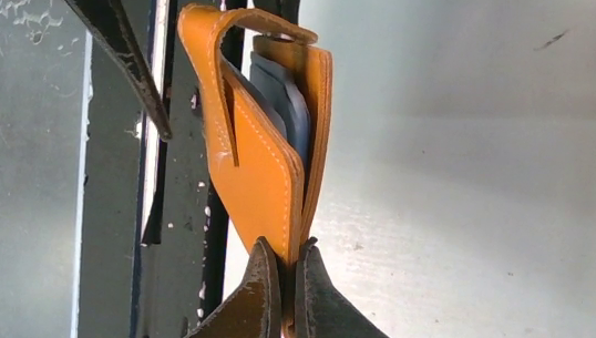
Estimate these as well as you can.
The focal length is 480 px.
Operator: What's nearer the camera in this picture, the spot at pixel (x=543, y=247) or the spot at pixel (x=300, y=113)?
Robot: spot at pixel (x=300, y=113)
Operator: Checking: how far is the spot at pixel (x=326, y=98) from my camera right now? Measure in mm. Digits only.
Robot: 126
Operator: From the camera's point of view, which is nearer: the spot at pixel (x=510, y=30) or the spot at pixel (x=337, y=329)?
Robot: spot at pixel (x=337, y=329)
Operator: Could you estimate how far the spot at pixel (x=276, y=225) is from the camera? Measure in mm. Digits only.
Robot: 126
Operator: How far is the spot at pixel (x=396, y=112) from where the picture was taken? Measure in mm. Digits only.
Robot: 247
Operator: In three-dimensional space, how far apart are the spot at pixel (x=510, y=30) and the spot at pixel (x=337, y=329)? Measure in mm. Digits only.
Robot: 190
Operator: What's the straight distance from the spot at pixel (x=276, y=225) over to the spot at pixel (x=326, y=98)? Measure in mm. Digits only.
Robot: 36
